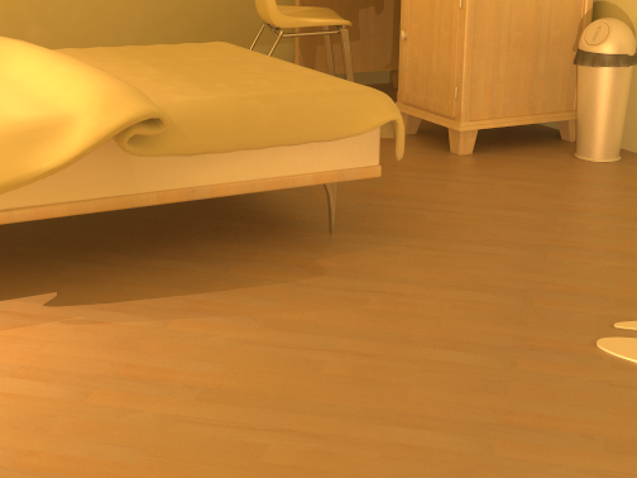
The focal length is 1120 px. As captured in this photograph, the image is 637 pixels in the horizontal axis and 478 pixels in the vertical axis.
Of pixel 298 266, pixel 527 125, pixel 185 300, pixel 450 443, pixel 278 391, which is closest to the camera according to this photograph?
pixel 450 443

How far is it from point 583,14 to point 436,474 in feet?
9.51

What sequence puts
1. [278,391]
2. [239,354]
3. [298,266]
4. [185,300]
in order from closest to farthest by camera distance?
[278,391] < [239,354] < [185,300] < [298,266]

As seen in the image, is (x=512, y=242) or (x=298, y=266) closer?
(x=298, y=266)

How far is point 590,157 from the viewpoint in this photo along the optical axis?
4225 mm

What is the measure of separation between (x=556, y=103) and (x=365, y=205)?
4.19 feet

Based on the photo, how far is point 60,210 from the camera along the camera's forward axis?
2.81 m

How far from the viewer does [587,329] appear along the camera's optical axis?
2598 mm

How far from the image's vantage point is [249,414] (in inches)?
85.8

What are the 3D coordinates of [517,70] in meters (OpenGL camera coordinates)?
(0.78, 0.66, -4.32)

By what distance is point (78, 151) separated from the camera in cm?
266

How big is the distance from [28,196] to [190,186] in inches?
16.3

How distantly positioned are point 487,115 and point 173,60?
1.32 m

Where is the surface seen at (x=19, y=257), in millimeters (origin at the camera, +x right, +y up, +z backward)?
(-785, -48, -3052)

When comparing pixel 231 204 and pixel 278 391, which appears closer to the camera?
pixel 278 391

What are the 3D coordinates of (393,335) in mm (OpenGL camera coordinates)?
(172, -220, -2553)

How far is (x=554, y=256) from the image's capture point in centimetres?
312

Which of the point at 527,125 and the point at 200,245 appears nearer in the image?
the point at 200,245

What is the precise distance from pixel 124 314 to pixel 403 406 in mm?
786

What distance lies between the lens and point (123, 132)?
8.92 ft

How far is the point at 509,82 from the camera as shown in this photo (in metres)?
4.32

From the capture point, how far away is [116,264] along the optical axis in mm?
3003

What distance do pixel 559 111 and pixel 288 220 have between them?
1.58m
